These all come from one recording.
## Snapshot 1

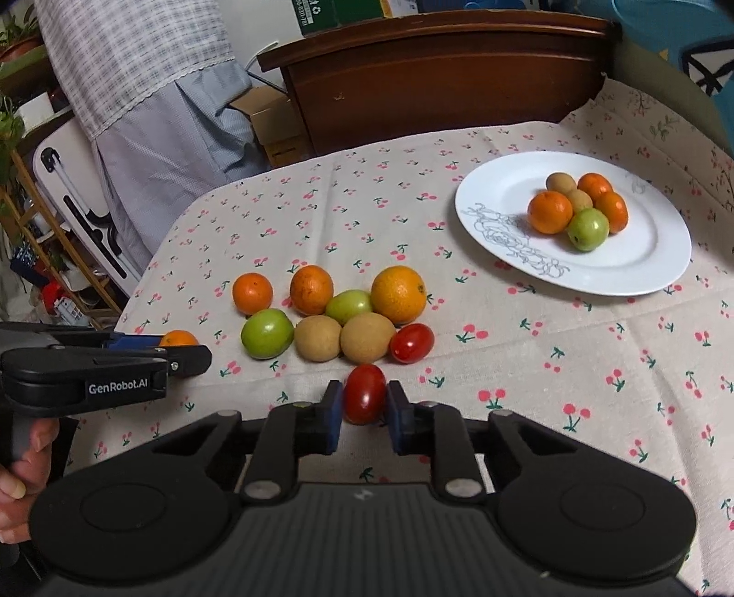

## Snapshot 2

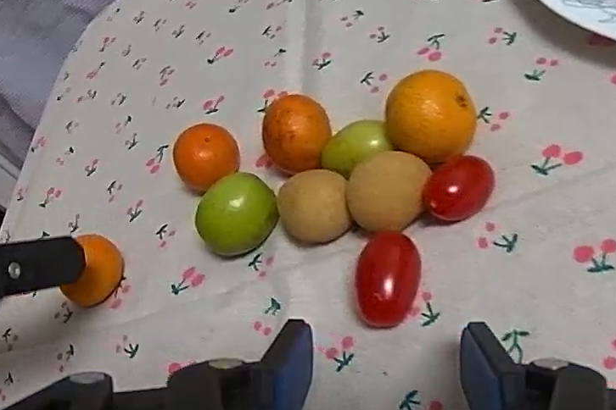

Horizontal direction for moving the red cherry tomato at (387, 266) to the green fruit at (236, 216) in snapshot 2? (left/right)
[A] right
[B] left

[B] left

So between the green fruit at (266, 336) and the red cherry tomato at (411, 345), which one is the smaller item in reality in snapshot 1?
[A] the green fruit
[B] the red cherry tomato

[B] the red cherry tomato

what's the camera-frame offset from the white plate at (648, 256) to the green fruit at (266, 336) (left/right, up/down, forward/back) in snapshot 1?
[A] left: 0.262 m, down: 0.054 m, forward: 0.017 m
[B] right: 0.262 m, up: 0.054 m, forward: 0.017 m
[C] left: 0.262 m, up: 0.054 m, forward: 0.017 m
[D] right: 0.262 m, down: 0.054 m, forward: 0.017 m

[A] left: 0.262 m, down: 0.054 m, forward: 0.017 m

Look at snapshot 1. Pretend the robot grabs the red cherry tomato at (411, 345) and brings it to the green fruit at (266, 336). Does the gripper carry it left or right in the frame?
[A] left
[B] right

[A] left

